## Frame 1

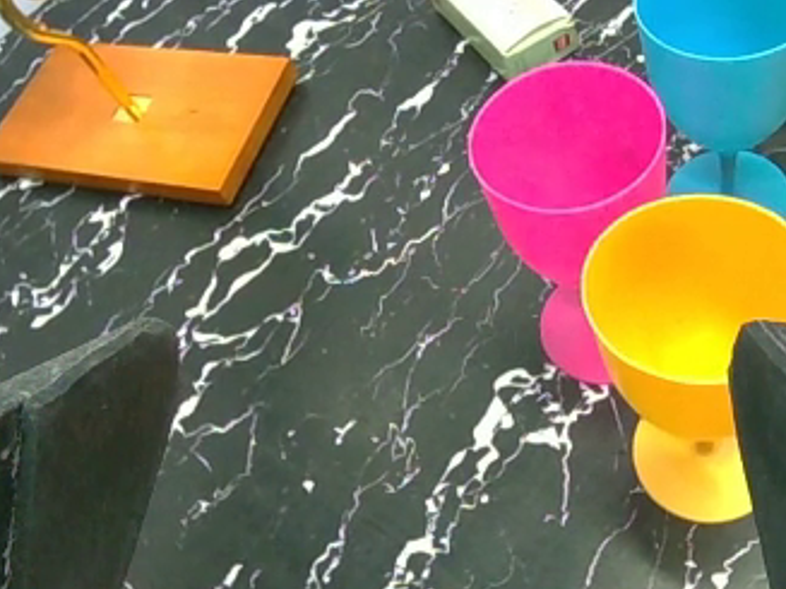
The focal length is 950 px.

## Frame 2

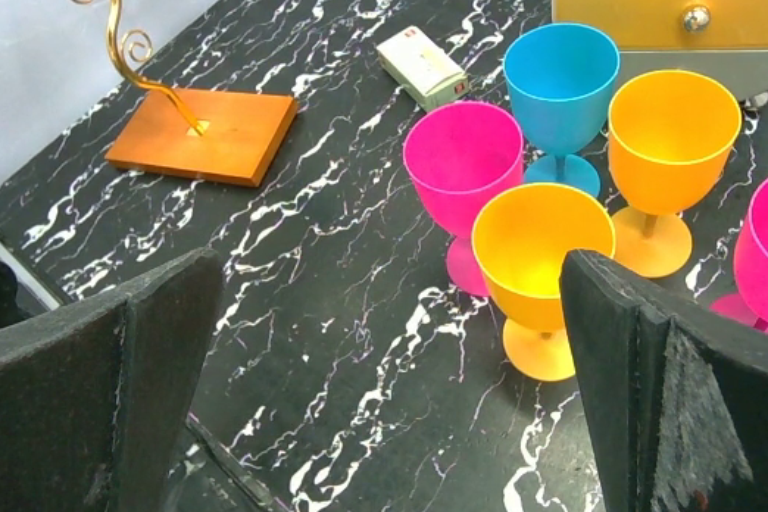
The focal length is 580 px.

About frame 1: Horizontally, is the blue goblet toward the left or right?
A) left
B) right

B) right

